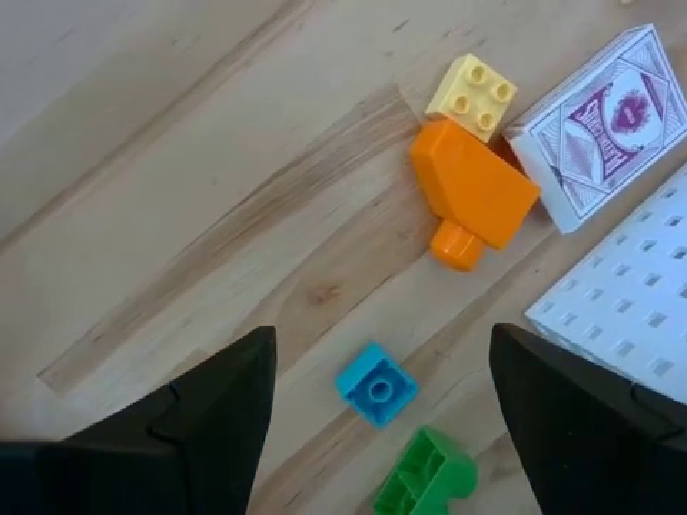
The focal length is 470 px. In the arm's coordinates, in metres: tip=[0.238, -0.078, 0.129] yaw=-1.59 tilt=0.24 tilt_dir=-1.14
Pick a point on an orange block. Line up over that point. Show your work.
Orange block: at (480, 193)
Spot straight below the gripper: (308, 233)
Error right in the picture ~ 0.082 m
Error up in the picture ~ 0.022 m
Picture right, in the arm's axes = (cos(yaw), sin(yaw)) = (cos(-1.59), sin(-1.59)) = (-0.019, -1.000)
Picture up, in the arm's axes = (-sin(yaw), cos(yaw)) = (1.000, -0.019)
Move = error right * picture right + error up * picture up = 0.082 * (-0.019, -1.000) + 0.022 * (1.000, -0.019) = (0.020, -0.082) m
New position = tip + move = (0.238, -0.078) + (0.020, -0.082) = (0.258, -0.160) m
Length of the move = sqrt(0.020**2 + (-0.082)**2) = 0.084 m
Lined up already (within 0.02 m)? 0.084 >= 0.02, so no
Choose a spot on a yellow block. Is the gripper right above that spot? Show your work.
Yellow block: at (474, 95)
Spot straight below the gripper: (308, 233)
Error right in the picture ~ 0.082 m
Error up in the picture ~ 0.069 m
Picture right, in the arm's axes = (cos(yaw), sin(yaw)) = (cos(-1.59), sin(-1.59)) = (-0.019, -1.000)
Picture up, in the arm's axes = (-sin(yaw), cos(yaw)) = (1.000, -0.019)
Move = error right * picture right + error up * picture up = 0.082 * (-0.019, -1.000) + 0.069 * (1.000, -0.019) = (0.067, -0.083) m
New position = tip + move = (0.238, -0.078) + (0.067, -0.083) = (0.305, -0.161) m
Length of the move = sqrt(0.067**2 + (-0.083)**2) = 0.107 m
Lined up (within 0.02 m)? 0.107 >= 0.02, so no
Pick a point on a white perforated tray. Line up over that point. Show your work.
White perforated tray: at (674, 306)
Spot straight below the gripper: (308, 233)
Error right in the picture ~ 0.160 m
Error up in the picture ~ -0.028 m
Picture right, in the arm's axes = (cos(yaw), sin(yaw)) = (cos(-1.59), sin(-1.59)) = (-0.019, -1.000)
Picture up, in the arm's axes = (-sin(yaw), cos(yaw)) = (1.000, -0.019)
Move = error right * picture right + error up * picture up = 0.160 * (-0.019, -1.000) + (-0.028) * (1.000, -0.019) = (-0.031, -0.159) m
New position = tip + move = (0.238, -0.078) + (-0.031, -0.159) = (0.207, -0.237) m
Length of the move = sqrt((-0.031)**2 + (-0.159)**2) = 0.162 m
Lined up already (within 0.02 m)? 0.162 >= 0.02, so no
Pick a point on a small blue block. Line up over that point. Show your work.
Small blue block: at (378, 388)
Spot straight below the gripper: (308, 233)
Error right in the picture ~ 0.035 m
Error up in the picture ~ -0.084 m
Picture right, in the arm's axes = (cos(yaw), sin(yaw)) = (cos(-1.59), sin(-1.59)) = (-0.019, -1.000)
Picture up, in the arm's axes = (-sin(yaw), cos(yaw)) = (1.000, -0.019)
Move = error right * picture right + error up * picture up = 0.035 * (-0.019, -1.000) + (-0.084) * (1.000, -0.019) = (-0.085, -0.033) m
New position = tip + move = (0.238, -0.078) + (-0.085, -0.033) = (0.153, -0.111) m
Length of the move = sqrt((-0.085)**2 + (-0.033)**2) = 0.091 m
Lined up already (within 0.02 m)? 0.091 >= 0.02, so no
